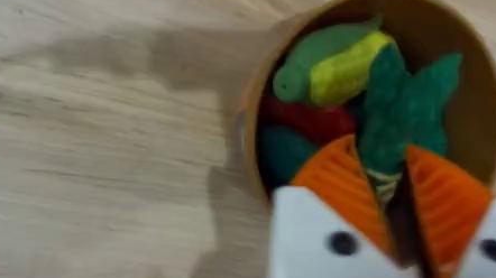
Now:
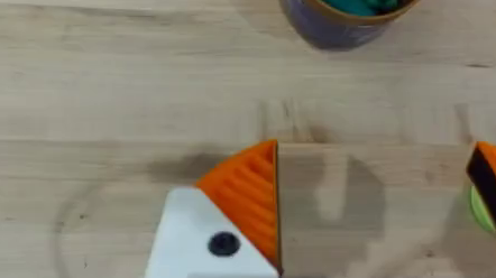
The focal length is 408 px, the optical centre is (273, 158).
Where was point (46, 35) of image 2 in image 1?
out of view
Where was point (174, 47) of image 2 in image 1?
[28, 156]
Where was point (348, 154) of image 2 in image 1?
out of view
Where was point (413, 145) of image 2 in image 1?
out of view
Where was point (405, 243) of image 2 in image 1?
out of view
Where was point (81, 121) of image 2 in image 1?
out of view
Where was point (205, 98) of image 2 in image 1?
[63, 250]
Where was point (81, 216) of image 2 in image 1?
out of view
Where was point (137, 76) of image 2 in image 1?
out of view
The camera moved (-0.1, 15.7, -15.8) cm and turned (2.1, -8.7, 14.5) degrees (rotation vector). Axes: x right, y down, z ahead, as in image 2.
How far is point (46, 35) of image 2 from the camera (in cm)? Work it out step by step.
In image 1: out of view, so can't triangulate
Depth by eye ~ 41.1 cm
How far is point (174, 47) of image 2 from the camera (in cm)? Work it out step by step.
In image 1: (28, 156)
Lens distortion: small
Corrected for the turn = (28, 156) rotated by (-2.1, 8.7, -14.5) degrees = (113, 220)
Parallax in y = 220 - 47 = 173 px
Pixels from centre = 220 - 158 = 62 px
Depth = (focal length * move down - pixels from centre * move ahead) / parallax = (408 * 15.7 - 62 * (-15.8)) / 173 = (6405.6 - (-979.6)) / 173 = 7385.2 / 173 = 42.7 cm
